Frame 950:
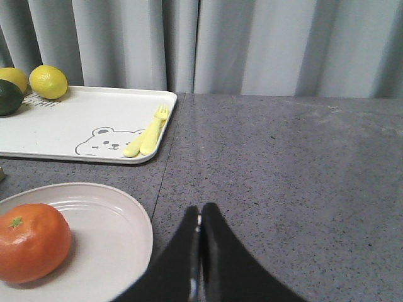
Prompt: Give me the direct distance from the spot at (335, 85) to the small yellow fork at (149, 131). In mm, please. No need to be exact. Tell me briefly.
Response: 444 mm or so.

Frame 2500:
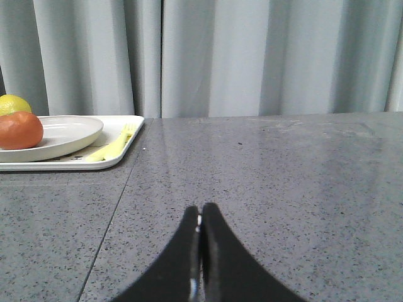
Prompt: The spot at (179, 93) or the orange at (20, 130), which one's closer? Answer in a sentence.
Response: That's the orange at (20, 130).

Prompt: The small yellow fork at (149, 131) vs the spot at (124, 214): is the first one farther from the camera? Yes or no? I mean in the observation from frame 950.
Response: yes

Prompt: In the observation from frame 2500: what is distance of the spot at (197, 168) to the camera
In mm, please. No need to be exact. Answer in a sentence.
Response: It's 439 mm away.

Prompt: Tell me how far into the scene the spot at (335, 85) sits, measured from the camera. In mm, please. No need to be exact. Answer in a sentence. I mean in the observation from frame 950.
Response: I'd estimate 699 mm.

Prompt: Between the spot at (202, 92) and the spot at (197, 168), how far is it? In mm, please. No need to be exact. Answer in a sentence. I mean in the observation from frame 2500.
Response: They're about 323 mm apart.

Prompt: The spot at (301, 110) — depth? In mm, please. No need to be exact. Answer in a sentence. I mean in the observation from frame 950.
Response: It's 630 mm away.

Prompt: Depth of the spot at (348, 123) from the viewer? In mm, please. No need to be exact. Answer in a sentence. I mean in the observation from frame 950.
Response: It's 583 mm away.

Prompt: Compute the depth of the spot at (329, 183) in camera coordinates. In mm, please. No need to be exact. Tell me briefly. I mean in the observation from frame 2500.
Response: Somewhere near 391 mm.

